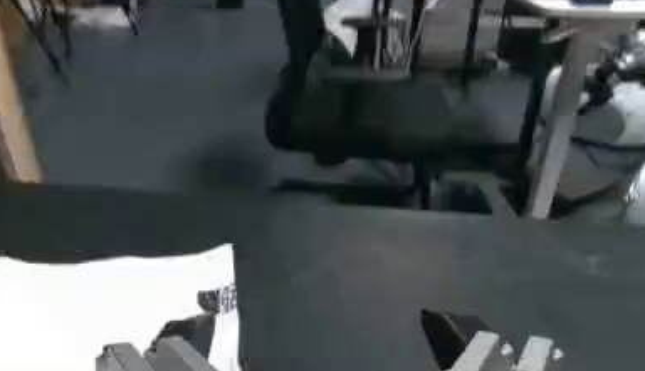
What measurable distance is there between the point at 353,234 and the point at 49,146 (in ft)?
7.90

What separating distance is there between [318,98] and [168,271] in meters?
1.19

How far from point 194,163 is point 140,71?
4.509 ft

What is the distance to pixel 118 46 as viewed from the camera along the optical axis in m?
3.89

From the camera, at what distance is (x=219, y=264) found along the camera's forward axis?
1.339ft

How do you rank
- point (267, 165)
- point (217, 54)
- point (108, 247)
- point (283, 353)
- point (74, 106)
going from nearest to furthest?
point (283, 353) < point (108, 247) < point (267, 165) < point (74, 106) < point (217, 54)

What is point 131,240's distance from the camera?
0.44 metres

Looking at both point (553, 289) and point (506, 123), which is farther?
point (506, 123)

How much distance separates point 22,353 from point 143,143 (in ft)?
7.69

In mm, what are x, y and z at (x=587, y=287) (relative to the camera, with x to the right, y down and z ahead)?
(192, 74, 405)

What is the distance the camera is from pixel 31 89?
9.981 feet

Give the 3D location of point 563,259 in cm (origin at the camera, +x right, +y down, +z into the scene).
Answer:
(18.8, 5.8, 43.6)

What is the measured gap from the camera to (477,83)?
328.3 cm

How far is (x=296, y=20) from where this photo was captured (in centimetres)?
144.1

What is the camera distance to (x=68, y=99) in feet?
9.73

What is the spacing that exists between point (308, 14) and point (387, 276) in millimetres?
1242

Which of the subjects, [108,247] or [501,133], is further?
[501,133]

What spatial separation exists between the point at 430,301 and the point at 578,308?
4.01 inches

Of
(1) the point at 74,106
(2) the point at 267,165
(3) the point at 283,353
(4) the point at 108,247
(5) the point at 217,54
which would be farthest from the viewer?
(5) the point at 217,54

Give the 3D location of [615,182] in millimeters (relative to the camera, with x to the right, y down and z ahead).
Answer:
(1097, -12, 2098)

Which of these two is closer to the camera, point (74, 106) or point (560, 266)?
point (560, 266)

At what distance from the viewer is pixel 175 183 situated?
7.307ft

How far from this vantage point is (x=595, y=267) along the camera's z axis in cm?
42.8
